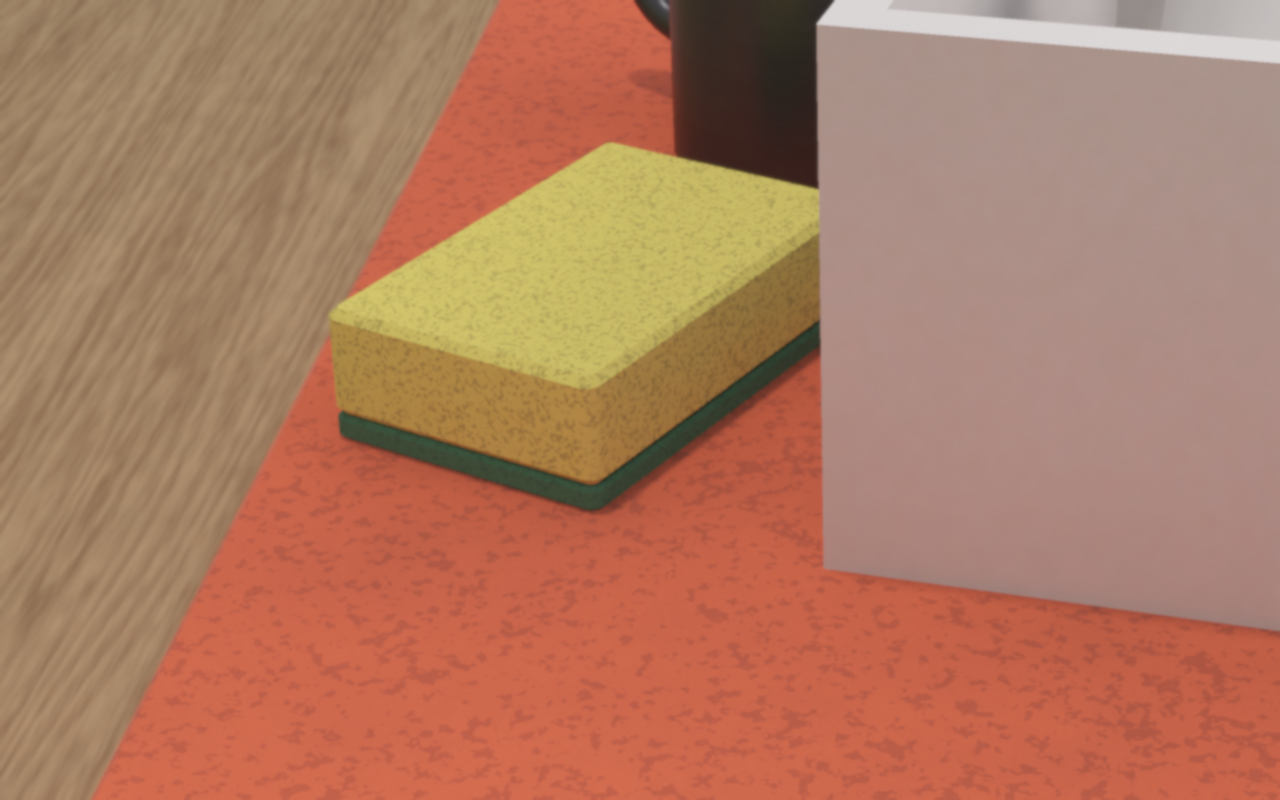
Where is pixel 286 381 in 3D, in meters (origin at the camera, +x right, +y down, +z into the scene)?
(-0.254, -0.013, 2.311)

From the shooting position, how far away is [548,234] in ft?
2.439

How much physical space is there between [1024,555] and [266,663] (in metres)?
0.154

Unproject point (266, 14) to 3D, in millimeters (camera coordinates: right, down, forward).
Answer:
(-347, -359, 2988)

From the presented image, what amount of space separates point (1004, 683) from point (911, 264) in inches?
3.29

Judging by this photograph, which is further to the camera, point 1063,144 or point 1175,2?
point 1175,2

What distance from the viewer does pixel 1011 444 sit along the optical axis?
25.16 inches

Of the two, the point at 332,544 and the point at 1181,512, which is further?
the point at 332,544

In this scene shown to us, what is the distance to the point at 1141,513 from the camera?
63.7 cm

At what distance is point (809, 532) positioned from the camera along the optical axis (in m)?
0.680

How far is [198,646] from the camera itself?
648mm

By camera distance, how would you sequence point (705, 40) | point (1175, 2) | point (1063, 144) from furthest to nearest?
point (705, 40) > point (1175, 2) > point (1063, 144)

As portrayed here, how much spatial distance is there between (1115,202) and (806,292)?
0.147 m

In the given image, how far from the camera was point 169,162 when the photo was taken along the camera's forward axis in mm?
2681

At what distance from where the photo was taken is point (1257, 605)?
0.637m

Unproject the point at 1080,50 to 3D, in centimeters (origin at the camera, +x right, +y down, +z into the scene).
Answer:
(8.2, -6.5, 59.7)

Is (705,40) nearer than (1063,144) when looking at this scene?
No

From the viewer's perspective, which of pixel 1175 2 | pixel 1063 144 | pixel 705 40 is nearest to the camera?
pixel 1063 144

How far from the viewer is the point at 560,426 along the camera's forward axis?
2.248ft

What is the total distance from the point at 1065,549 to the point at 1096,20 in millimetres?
227

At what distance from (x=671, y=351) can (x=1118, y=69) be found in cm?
14.2

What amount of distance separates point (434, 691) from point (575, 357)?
91 mm

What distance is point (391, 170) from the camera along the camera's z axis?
104.25 inches
